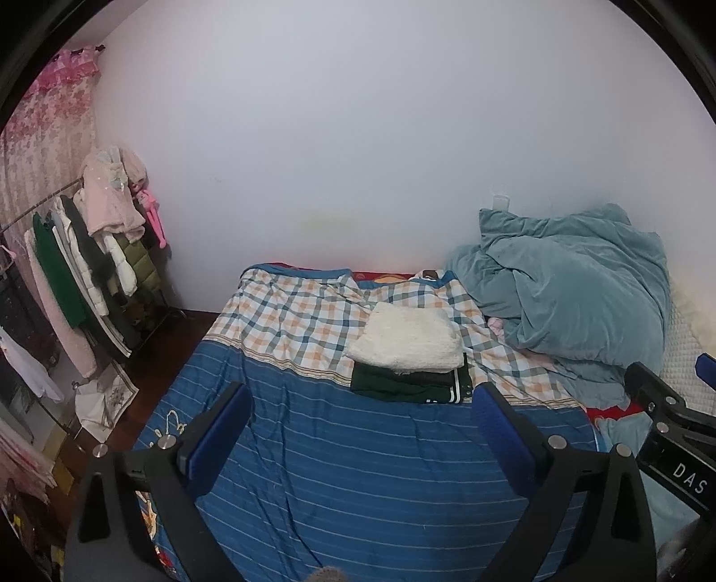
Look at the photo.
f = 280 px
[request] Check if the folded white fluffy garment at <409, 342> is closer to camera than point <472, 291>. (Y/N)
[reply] Y
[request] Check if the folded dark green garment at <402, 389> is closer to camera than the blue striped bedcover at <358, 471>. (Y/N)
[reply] N
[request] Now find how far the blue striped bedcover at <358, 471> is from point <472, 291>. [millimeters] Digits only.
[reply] 778
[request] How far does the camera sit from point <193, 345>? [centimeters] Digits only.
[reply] 157.0
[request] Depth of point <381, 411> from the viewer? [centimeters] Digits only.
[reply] 78.4
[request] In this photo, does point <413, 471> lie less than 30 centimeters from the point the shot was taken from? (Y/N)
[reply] N
